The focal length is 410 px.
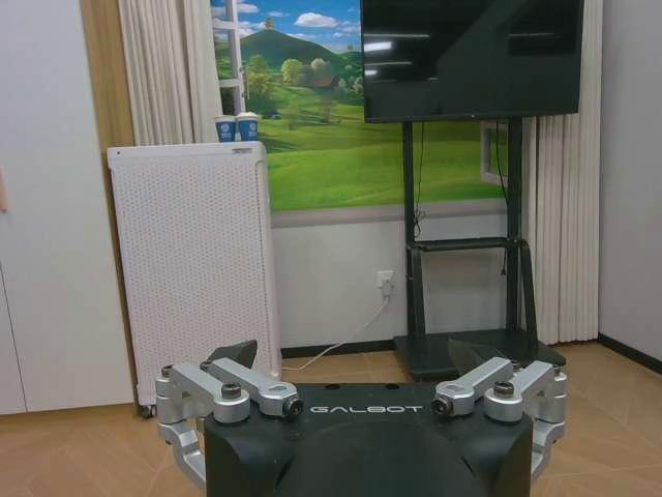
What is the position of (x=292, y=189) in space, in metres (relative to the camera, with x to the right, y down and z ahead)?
(-0.200, -0.328, 2.041)

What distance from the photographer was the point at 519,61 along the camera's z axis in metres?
1.779

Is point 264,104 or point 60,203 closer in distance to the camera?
point 60,203

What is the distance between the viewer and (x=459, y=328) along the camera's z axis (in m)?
2.239

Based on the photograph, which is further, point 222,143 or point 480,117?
point 480,117

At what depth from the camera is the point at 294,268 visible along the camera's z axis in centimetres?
210.6

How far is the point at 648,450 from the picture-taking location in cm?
131.7

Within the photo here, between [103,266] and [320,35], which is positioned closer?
[103,266]

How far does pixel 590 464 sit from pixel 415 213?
4.145 feet

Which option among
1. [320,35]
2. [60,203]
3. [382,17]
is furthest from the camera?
[320,35]

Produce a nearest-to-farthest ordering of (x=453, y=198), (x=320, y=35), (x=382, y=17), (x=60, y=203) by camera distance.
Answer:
(x=60, y=203) < (x=382, y=17) < (x=320, y=35) < (x=453, y=198)

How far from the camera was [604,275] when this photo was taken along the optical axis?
2074mm

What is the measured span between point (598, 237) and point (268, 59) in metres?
1.865

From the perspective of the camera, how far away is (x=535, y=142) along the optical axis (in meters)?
1.975

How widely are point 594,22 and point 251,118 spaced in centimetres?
167.5

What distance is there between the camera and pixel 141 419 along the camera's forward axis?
5.348 ft

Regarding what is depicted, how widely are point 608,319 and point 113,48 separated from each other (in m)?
2.624

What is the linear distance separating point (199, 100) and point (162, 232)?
662mm

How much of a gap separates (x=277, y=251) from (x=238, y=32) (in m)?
1.052

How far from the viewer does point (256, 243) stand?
1574 mm

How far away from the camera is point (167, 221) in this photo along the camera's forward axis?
1532 mm

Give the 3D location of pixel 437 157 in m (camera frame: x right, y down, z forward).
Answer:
(0.534, -0.499, 2.076)

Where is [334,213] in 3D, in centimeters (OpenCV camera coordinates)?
(1.2, -21.3, 207.9)
